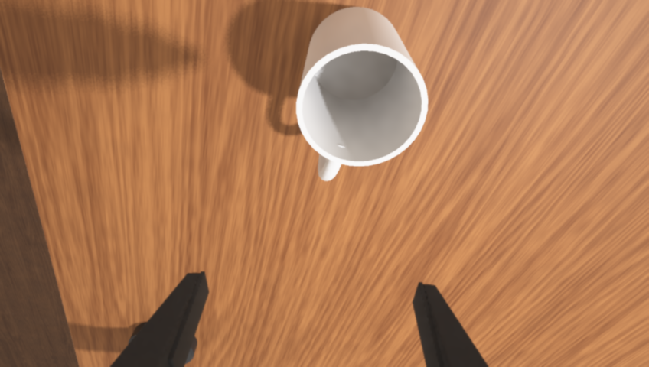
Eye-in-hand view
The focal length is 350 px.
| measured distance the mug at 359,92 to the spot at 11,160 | 1.390 m |
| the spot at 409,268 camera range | 0.409 m |
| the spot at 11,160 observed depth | 1.175 m |
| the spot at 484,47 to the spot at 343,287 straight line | 0.299 m |
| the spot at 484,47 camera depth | 0.263 m |
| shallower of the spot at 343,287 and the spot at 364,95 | The spot at 364,95 |
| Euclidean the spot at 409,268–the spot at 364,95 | 0.220 m |
